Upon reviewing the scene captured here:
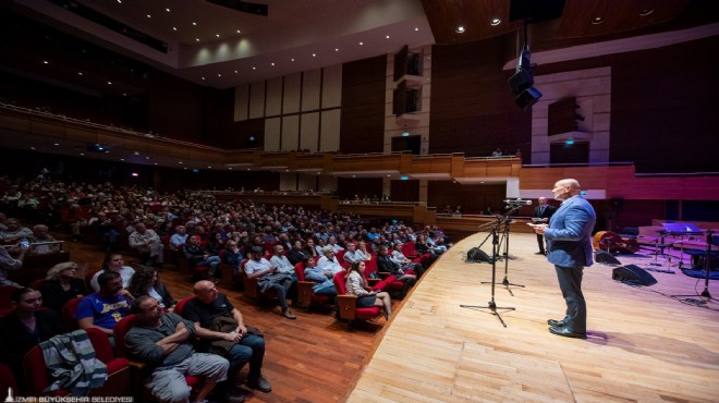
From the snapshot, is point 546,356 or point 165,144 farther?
point 165,144

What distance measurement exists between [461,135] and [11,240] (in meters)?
13.7

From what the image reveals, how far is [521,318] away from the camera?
2.91 meters

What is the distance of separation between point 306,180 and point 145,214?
9.59m

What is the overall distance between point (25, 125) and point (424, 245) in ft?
45.1

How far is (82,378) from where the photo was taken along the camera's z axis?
1.82 meters

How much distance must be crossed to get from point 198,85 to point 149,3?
6343 millimetres

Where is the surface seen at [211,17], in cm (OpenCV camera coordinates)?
(-704, -876, 1488)

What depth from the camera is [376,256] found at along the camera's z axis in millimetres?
5816

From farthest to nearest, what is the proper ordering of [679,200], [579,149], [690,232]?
[579,149], [679,200], [690,232]

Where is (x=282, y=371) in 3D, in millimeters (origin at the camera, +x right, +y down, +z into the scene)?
(-730, 1620, 2965)

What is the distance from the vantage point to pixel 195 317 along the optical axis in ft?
8.55

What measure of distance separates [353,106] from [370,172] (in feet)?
14.1

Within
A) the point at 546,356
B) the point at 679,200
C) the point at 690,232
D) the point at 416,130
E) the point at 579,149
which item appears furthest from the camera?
the point at 416,130

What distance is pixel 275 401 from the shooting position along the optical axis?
8.34 feet

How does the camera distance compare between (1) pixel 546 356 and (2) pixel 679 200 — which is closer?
(1) pixel 546 356

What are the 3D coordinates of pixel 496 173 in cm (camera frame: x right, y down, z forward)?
(501, -102, 1144)

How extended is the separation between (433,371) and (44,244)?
5.36 meters

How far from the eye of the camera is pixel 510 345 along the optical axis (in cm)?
237

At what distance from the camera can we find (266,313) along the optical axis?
437 centimetres

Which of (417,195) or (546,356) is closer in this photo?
(546,356)

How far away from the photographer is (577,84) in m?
11.5

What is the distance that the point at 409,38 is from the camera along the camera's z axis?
1384cm
